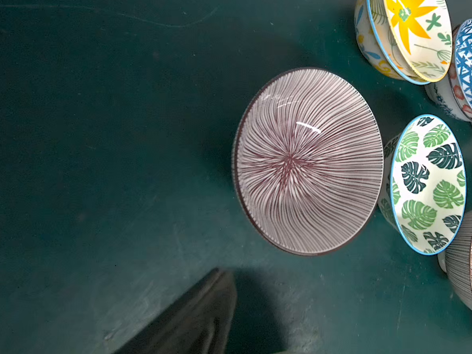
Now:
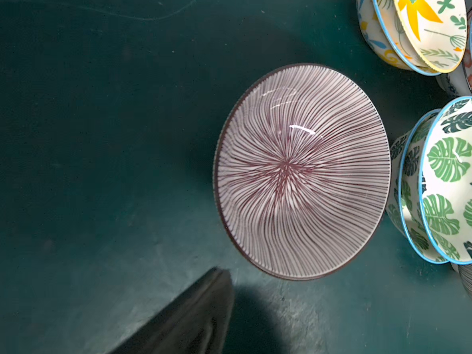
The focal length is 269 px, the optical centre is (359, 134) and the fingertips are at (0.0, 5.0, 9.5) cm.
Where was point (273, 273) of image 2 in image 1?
[281, 246]
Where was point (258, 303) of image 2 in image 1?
[261, 286]
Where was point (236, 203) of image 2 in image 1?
[247, 188]
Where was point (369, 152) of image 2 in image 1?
[364, 149]
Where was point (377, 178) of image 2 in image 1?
[371, 172]
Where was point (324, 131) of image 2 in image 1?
[325, 130]
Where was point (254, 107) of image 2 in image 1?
[264, 105]
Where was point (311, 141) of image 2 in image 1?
[313, 139]
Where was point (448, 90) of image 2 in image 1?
[436, 99]
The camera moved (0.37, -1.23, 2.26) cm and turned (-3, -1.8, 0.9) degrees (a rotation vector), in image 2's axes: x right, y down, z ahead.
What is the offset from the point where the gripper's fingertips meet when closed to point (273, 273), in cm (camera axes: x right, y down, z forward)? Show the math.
Same point in image 1: (281, 246)
Lens distortion: small
With the camera's turn undone = (281, 246) rotated by (3, 1.8, -0.9) degrees = (293, 230)
Disparity in y = 230 - 273 = -43 px
Pixels from centre = 230 - 134 = 96 px
Depth = (focal length * move down - pixels from centre * move ahead) / disparity = (269 * (-1.23) - 96 * 2.26) / (-43) = (-330.87 - 216.96) / (-43) = -547.83 / (-43) = 12.7 cm
Right of the camera: about -4.1 cm
Down from the camera: about 6.2 cm
From the fingertips = (right, down, depth) - fingertips = (-4.1, 6.2, 12.7) - (0.0, 5.0, 9.5) = (-4.1, 1.2, 3.2) cm
Would closing now pinch that exact spot? no
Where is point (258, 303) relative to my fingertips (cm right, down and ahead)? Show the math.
Same point in image 1: (261, 286)
Lens distortion: small
With the camera's turn undone = (261, 286) rotated by (3, 1.8, -0.9) degrees = (275, 268)
Disparity in y = 268 - 303 = -35 px
Pixels from centre = 268 - 134 = 134 px
Depth = (focal length * move down - pixels from centre * move ahead) / disparity = (269 * (-1.23) - 134 * 2.26) / (-35) = (-330.87 - 302.84) / (-35) = -633.71 / (-35) = 18.1 cm
Right of the camera: about -6.9 cm
Down from the camera: about 10.7 cm
From the fingertips = (right, down, depth) - fingertips = (-6.9, 10.7, 18.1) - (0.0, 5.0, 9.5) = (-6.9, 5.7, 8.6) cm
Would closing now pinch that exact spot? no
